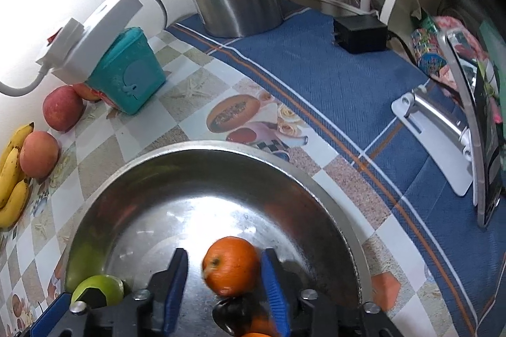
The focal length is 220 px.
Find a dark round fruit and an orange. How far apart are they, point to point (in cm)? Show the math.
Dark round fruit: pixel (232, 316), depth ≈ 11.4 cm
Orange: pixel (230, 265), depth ≈ 11.0 cm
Difference in the image plane ≈ 3.4 cm
Depth difference = 11.4 - 11.0 = 0.4 cm
Straight-line distance = √(difference in the image plane² + depth difference²) = √(3.4² + 0.4²) = 3.4 cm
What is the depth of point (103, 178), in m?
0.209
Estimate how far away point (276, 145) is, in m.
0.167
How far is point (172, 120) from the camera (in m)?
0.208
